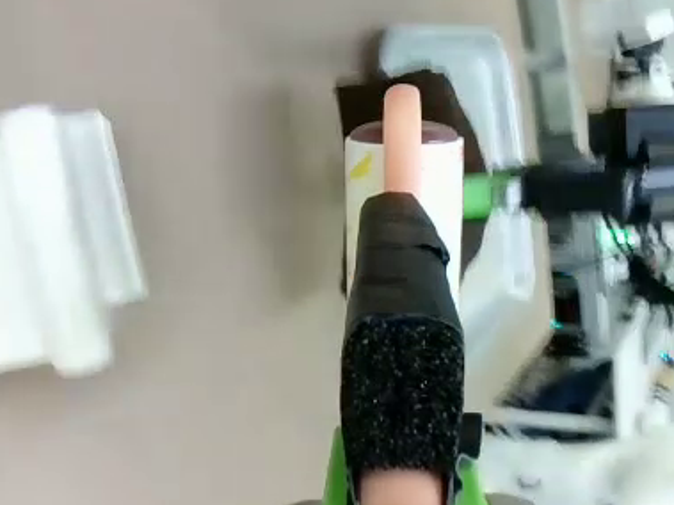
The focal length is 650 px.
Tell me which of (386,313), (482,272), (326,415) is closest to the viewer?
(386,313)

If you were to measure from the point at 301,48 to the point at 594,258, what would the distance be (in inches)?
65.92

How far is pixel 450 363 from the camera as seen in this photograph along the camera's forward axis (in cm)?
8.9

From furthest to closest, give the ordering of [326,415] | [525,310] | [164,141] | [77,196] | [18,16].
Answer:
[525,310]
[326,415]
[164,141]
[18,16]
[77,196]

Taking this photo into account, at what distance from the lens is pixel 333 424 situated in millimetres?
532

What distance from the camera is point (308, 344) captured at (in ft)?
1.663

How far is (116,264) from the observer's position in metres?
0.285

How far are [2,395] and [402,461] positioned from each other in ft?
0.928

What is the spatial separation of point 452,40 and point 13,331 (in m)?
0.575

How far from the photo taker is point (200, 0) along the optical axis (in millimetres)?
414

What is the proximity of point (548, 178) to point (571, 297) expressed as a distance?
6.405 feet

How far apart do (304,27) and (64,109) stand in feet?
0.771

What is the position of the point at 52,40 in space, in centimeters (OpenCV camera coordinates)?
(-16.0, -11.9, 32.6)

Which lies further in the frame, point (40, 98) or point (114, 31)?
point (114, 31)

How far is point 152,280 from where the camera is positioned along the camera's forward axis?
386mm

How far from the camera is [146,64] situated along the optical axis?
14.93 inches

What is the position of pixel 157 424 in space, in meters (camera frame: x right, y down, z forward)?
(-0.113, 0.108, 0.385)

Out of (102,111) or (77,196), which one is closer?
(77,196)

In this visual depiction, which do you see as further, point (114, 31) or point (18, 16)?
point (114, 31)

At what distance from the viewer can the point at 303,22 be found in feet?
1.644

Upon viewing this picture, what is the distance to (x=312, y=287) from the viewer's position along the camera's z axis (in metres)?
0.510

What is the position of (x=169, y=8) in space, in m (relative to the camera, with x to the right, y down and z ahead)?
(-0.110, -0.159, 0.392)

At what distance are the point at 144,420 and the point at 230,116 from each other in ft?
0.698
